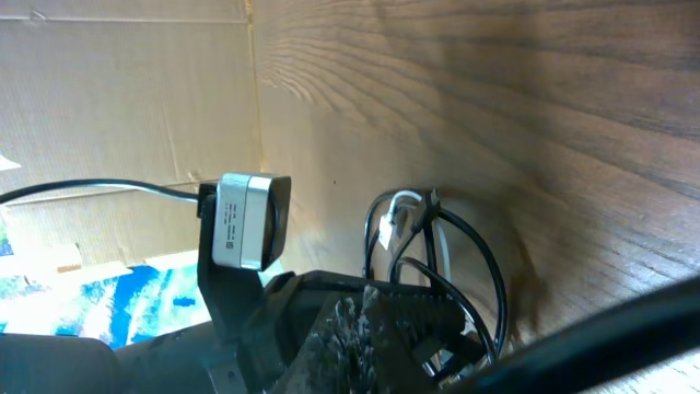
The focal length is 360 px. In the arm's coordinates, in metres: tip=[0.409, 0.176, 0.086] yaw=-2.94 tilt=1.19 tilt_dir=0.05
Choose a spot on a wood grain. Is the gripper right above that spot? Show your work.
Wood grain: at (509, 102)
Going straight down, the gripper lands at: (591, 263)
Gap right in the image ≈ -0.047 m
Gap up in the image ≈ 0.056 m
Image right, in the arm's axes = (cos(yaw), sin(yaw)) = (cos(-2.94), sin(-2.94)) = (-0.980, -0.200)
Image up, in the arm's axes = (-sin(yaw), cos(yaw)) = (0.200, -0.980)
Move = gap right * image right + gap up * image up = -0.047 * (-0.980, -0.200) + 0.056 * (0.200, -0.980) = (0.057, -0.045) m
Target = tip + move = (0.409, 0.176) + (0.057, -0.045) = (0.466, 0.131) m
Distance to move = sqrt(0.057^2 + (-0.045)^2) = 0.073 m
Lined up (within 0.02 m)? 0.073 >= 0.02, so no
